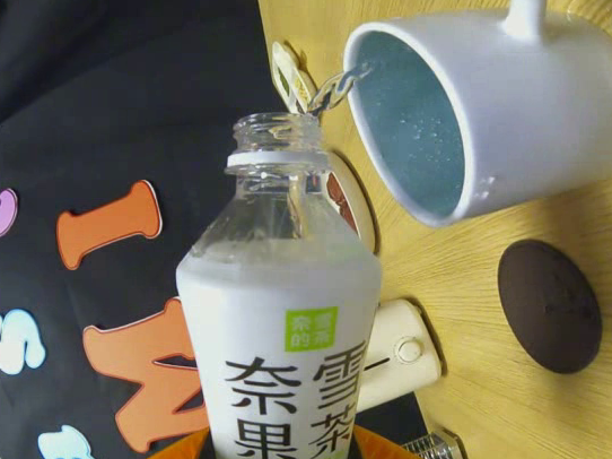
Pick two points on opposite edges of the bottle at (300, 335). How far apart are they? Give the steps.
True size ≈ 4.7 cm
Edge pixels: (196, 355), (370, 322)
Apparent size = sqrt((370 - 196)^2 + (355 - 322)^2) = 177 px
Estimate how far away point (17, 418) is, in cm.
71.7
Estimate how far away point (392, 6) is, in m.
0.23
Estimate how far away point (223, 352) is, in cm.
9.1
